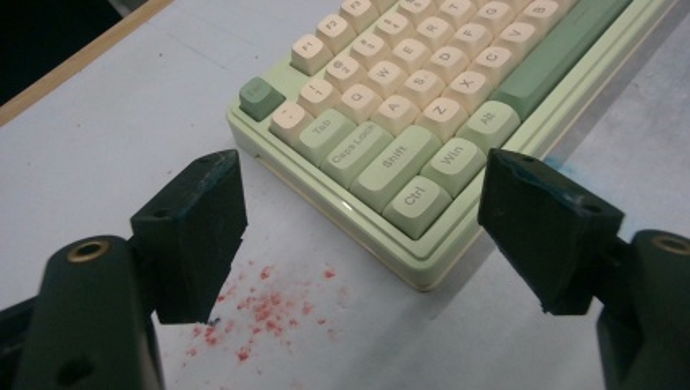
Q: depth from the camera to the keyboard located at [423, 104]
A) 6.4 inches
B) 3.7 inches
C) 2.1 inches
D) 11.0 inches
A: A
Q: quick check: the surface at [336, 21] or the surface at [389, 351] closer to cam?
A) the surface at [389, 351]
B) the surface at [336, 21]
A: A
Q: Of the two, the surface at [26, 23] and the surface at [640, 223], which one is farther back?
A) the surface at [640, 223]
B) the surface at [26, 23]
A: B
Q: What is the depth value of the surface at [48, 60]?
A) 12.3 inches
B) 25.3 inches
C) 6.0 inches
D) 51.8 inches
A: D
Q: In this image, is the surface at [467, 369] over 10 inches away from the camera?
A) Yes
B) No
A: B
